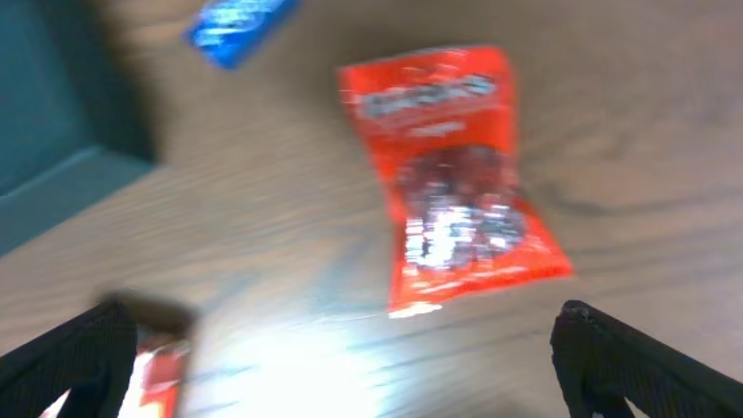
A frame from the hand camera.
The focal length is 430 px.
Operator: In image terms, is the needed movement of the red snack bag at pixel 452,180 to the left or to the right to align it with the gripper?
Robot: left
Operator: For lining up with the blue packet at pixel 242,13, which lateral direction is correct for the gripper?
Robot: left
Operator: If the robot picked up the blue packet at pixel 242,13, which horizontal direction would it need to carry it to reach the container at pixel 3,140?
Robot: left
Operator: If we drive the gripper forward 30 cm, do the fingertips go past the point where they'd be even with the container at pixel 3,140? Write 1 for yes and 0 for no.
Robot: 1
Operator: Would moving the gripper ahead by 50 cm leave its fingertips short of the blue packet at pixel 242,13? Write 1 for yes and 0 for no.
Robot: 0
Operator: Tell me if the red snack bag at pixel 452,180 is up or down from the blue packet at pixel 242,13 in this photo.
Robot: down
Operator: With respect to the container at pixel 3,140, does the blue packet at pixel 242,13 appear down or up in the frame?
Robot: up
